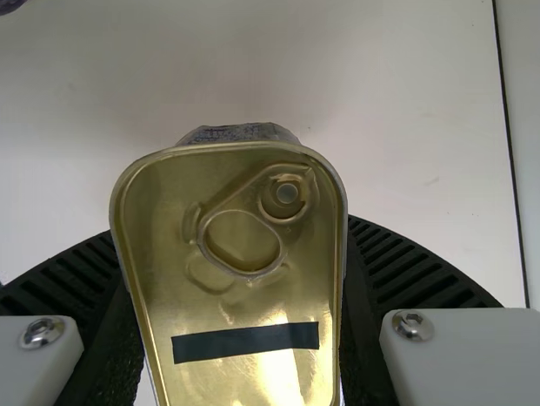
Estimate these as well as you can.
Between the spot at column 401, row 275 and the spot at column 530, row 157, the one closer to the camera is the spot at column 401, row 275.
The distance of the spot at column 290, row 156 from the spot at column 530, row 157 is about 7.7 inches.
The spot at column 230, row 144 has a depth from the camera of 3.0 inches.
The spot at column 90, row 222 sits 7.3 inches from the camera.
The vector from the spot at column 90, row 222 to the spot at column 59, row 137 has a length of 1.9 inches.
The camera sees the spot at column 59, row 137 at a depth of 6.8 inches.
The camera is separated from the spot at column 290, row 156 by 3.0 inches.
